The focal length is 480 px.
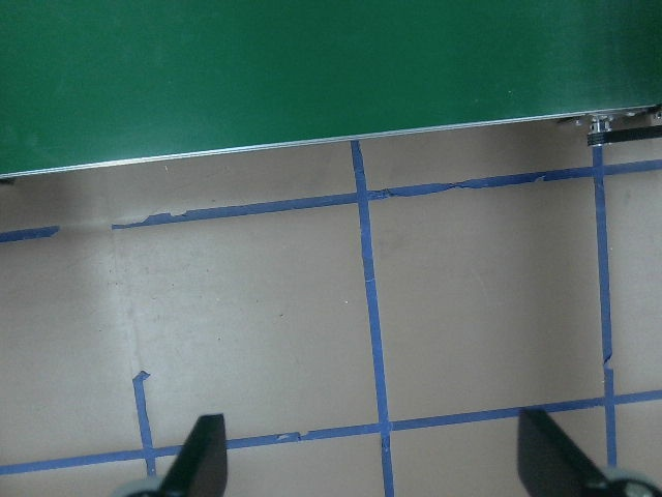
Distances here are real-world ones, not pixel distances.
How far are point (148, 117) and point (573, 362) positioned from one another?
47.1 cm

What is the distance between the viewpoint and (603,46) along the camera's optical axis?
0.40 meters

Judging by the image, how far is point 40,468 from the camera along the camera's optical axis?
1.627 feet

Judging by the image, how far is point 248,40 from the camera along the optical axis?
382mm

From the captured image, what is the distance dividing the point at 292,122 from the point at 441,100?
0.403 ft

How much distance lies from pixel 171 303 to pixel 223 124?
198 millimetres

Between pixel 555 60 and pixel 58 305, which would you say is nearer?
pixel 555 60

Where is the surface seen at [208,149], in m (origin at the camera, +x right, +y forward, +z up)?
(-0.103, 0.387, 0.079)

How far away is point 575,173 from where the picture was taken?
479mm

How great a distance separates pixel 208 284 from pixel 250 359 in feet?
0.29

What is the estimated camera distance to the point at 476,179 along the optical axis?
18.79 inches

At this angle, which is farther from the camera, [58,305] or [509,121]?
[58,305]

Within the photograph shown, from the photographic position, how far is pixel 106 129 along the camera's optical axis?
0.39 m

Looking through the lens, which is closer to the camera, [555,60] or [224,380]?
[555,60]

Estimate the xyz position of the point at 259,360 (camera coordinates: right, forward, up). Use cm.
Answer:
(-7.8, 49.0, -11.6)

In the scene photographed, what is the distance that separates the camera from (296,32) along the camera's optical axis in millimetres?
383

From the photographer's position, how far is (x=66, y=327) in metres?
0.48

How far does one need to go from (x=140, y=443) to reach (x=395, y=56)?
1.479ft

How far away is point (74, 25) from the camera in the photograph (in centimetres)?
37.8

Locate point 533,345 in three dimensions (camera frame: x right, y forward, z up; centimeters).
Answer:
(20.5, 49.5, -10.1)

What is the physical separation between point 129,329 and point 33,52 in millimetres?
263
